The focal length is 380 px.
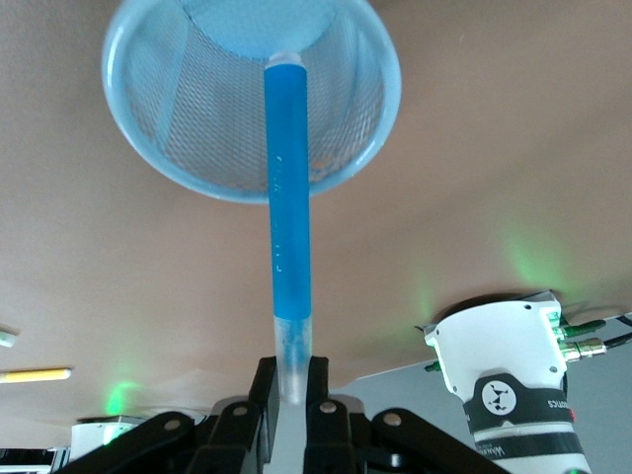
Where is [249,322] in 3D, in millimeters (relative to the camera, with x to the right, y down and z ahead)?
(-93, 113, 513)

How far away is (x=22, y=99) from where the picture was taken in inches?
8.49

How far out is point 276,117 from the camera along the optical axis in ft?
0.41

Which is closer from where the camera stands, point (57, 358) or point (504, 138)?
point (504, 138)

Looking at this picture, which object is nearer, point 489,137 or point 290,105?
point 290,105

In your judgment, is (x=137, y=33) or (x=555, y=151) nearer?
(x=137, y=33)

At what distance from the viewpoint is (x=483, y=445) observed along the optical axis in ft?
1.44

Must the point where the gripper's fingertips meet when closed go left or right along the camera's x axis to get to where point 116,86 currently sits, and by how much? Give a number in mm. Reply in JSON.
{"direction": "left", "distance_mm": 48}

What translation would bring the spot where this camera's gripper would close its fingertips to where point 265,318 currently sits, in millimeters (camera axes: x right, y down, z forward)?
(-59, 45, 340)

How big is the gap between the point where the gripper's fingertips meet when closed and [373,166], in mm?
169

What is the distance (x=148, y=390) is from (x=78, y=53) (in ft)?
2.50

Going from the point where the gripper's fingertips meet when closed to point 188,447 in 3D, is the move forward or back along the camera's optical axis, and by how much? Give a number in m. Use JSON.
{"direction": "back", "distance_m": 0.056}

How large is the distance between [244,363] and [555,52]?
621mm

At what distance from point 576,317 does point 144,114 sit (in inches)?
25.83

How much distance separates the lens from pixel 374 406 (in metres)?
0.89

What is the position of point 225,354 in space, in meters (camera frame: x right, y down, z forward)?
(-0.150, 0.187, 0.616)

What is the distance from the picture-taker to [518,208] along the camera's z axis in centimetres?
33.3

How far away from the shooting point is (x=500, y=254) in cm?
39.9

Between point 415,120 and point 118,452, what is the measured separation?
22.9cm

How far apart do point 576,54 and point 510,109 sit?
43 mm

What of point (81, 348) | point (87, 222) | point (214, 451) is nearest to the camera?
point (214, 451)

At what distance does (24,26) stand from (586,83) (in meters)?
0.31

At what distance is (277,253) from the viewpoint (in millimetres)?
138

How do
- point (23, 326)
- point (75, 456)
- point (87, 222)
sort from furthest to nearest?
point (75, 456)
point (23, 326)
point (87, 222)

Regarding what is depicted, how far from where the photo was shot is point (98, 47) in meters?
0.19

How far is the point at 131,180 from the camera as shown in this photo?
10.81 inches

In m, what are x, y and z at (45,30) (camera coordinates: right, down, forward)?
(-0.133, -0.102, 0.185)
